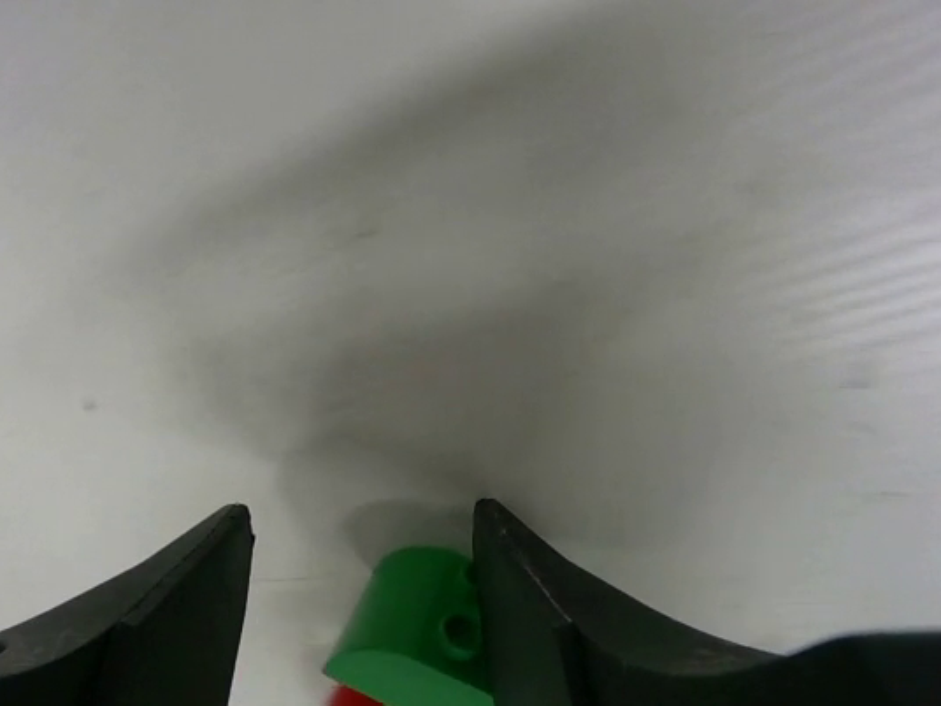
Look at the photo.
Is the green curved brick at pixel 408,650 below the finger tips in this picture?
yes

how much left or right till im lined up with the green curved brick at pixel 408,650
1 cm to the right

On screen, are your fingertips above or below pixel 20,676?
above

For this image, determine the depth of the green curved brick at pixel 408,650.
13 cm

